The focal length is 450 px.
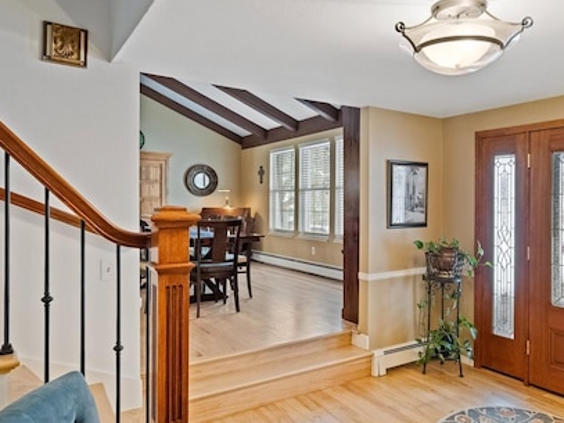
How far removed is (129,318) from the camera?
3.13m

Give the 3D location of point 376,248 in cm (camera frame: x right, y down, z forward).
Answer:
(88, 34, 409)

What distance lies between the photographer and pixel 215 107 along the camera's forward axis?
8.17 m

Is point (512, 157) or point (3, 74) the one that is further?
point (512, 157)

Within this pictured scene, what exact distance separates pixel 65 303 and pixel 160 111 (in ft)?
20.7

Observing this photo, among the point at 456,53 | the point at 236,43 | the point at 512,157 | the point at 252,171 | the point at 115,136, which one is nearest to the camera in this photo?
the point at 456,53

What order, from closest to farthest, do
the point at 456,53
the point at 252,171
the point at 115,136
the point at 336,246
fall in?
the point at 456,53 → the point at 115,136 → the point at 336,246 → the point at 252,171

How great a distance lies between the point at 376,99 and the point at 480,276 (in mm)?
1903

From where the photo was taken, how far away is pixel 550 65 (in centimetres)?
266

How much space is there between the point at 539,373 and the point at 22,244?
12.7 ft

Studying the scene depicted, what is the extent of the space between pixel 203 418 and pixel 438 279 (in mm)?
2261

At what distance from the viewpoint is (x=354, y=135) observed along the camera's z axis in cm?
421

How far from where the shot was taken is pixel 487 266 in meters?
3.94

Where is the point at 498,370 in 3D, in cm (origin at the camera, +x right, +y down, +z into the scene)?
(196, 145, 388)

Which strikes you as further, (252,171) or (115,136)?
(252,171)

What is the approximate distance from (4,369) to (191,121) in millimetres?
7621

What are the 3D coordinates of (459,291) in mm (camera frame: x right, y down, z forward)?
(1706, 771, 4149)

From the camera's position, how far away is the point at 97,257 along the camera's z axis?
3.04 m

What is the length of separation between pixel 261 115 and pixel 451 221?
4552mm

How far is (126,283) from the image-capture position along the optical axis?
10.2 ft

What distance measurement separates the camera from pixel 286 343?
12.7 ft

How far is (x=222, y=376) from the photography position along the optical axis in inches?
139

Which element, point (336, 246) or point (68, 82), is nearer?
point (68, 82)
